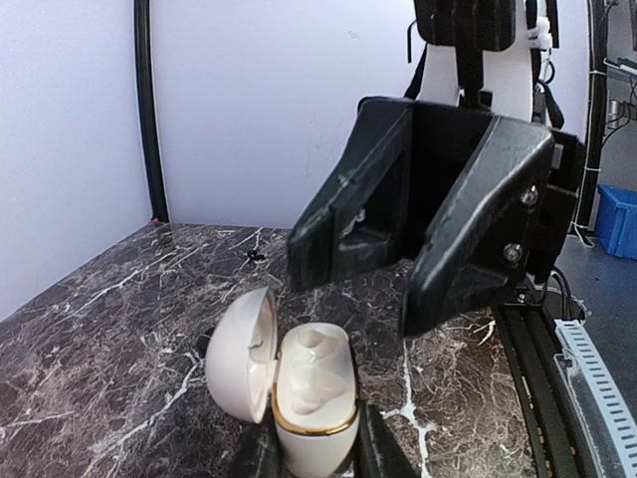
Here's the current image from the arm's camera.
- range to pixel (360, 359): 34.0 centimetres
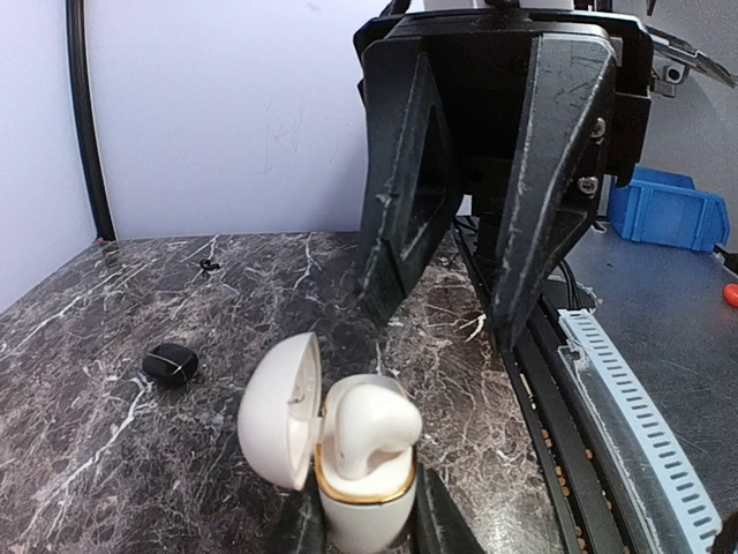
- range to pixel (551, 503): 21.0 centimetres
